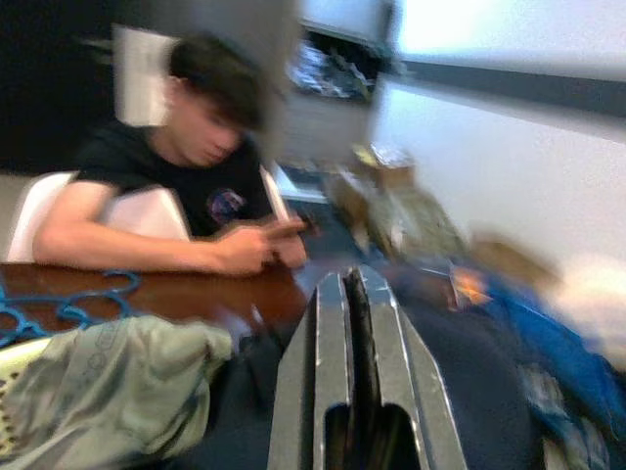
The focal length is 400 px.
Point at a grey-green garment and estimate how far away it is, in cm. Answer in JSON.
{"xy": [113, 396], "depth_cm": 33.5}
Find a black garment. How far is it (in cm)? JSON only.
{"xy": [225, 193], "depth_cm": 84.8}
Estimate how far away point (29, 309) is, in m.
0.521
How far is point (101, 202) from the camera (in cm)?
69.1
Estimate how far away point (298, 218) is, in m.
0.659
